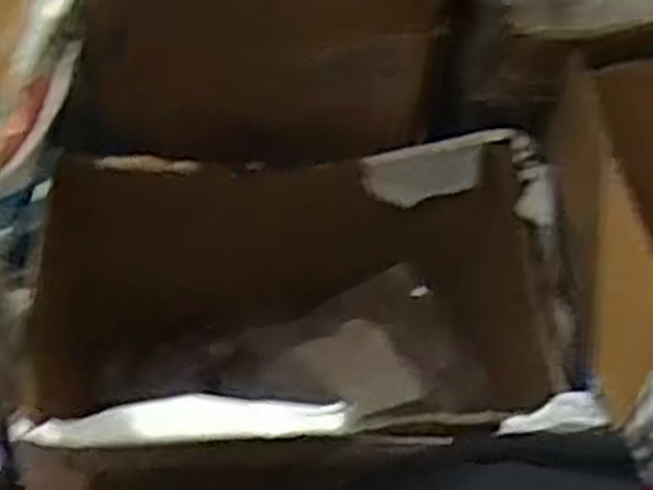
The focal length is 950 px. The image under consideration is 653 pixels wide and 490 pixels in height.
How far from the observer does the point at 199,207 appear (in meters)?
0.85

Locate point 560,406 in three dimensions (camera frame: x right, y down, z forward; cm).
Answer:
(16.6, 11.5, 67.9)

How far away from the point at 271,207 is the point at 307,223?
0.04 m

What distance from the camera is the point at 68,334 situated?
95.5 cm

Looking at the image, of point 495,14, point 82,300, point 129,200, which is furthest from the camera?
point 82,300

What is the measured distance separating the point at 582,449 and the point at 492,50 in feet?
1.33

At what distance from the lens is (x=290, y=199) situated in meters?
0.85

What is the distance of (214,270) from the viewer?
91.4cm

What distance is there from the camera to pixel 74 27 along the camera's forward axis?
0.79 m

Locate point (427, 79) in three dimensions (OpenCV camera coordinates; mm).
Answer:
(86, -141, 814)

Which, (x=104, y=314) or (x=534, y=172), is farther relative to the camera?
(x=104, y=314)

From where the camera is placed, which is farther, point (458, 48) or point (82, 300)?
point (82, 300)

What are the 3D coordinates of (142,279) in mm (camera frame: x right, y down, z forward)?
(-180, 34, 916)

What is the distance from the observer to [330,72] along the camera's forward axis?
0.81 metres

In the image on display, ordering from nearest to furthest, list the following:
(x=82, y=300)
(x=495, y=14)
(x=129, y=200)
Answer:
(x=495, y=14) → (x=129, y=200) → (x=82, y=300)

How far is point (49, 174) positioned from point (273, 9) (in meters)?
0.24

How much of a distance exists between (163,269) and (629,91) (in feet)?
1.47

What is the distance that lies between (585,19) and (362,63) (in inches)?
7.28

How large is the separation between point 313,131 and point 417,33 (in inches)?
5.94

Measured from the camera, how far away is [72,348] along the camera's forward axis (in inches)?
38.25

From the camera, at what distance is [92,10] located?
776 millimetres

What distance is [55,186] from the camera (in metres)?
0.82

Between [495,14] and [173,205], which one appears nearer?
[495,14]
